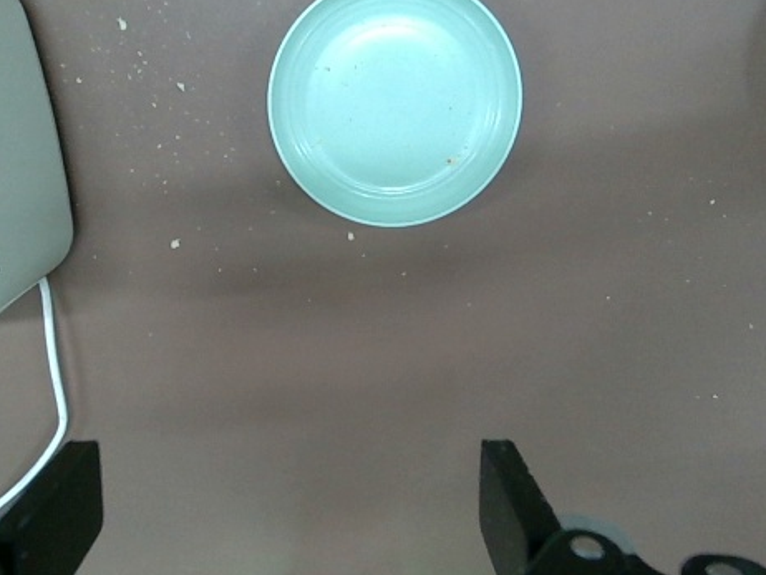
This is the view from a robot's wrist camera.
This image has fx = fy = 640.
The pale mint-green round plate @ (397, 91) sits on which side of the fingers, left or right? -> right
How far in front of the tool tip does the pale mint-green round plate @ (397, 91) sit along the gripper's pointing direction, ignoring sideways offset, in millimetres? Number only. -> 367
